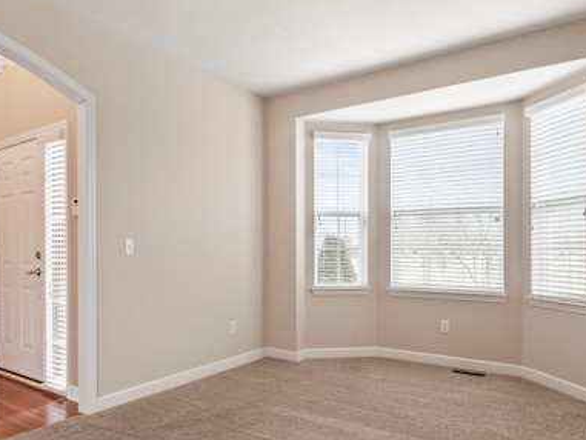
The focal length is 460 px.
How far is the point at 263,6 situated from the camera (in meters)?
3.36

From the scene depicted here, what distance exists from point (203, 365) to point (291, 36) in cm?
299

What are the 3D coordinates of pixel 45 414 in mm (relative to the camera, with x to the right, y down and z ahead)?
(-1882, 1478, 3229)

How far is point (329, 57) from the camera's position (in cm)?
428

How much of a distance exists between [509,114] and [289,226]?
239cm

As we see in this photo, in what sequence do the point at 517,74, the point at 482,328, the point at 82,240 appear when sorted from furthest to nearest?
1. the point at 482,328
2. the point at 517,74
3. the point at 82,240

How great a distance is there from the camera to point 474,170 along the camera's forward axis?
4.89 meters

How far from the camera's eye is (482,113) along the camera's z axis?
4873 millimetres

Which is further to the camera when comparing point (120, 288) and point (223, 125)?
point (223, 125)

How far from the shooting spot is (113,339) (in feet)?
11.1

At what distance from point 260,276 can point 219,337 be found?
93 cm

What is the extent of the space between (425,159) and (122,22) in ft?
10.7

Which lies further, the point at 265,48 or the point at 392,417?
the point at 265,48

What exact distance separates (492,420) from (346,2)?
3.09 m

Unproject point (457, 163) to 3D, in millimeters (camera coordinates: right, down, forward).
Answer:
(1665, -555, 4977)

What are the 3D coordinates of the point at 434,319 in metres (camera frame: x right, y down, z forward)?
(1.47, 1.06, 4.95)

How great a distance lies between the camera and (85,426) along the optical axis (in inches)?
116

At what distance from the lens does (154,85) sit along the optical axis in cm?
392

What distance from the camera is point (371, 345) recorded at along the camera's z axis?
5.22m

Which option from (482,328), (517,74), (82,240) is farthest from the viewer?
(482,328)

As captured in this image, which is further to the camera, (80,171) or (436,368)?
(436,368)

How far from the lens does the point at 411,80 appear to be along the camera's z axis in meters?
4.44

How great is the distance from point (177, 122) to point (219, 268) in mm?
1443
